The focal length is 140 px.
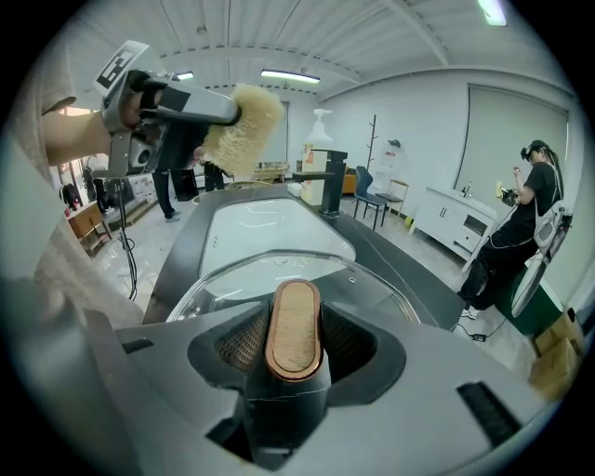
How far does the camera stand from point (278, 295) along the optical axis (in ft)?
0.376

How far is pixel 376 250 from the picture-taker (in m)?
0.281

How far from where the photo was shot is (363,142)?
2.673 metres

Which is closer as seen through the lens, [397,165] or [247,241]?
[247,241]

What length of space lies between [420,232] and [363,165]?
76.38 inches

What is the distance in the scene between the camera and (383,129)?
2164 mm

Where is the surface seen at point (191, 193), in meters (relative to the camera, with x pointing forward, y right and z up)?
(2.877, -2.534, 1.009)

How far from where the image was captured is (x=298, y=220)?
1.355ft

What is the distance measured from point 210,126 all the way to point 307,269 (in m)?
0.232

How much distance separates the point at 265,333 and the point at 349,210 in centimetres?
267.1

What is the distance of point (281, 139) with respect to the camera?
163.81 inches

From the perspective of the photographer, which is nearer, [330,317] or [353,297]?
[330,317]

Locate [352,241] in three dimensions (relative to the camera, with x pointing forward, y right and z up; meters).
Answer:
(0.310, 0.129, -0.013)

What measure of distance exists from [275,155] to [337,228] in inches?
192.85

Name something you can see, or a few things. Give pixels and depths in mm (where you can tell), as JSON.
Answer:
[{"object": "lid glass", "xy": [271, 271]}, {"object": "knob", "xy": [295, 328], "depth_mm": 80}]

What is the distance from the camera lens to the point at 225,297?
175 millimetres

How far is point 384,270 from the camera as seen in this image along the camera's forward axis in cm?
23.1

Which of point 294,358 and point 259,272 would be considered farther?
point 259,272
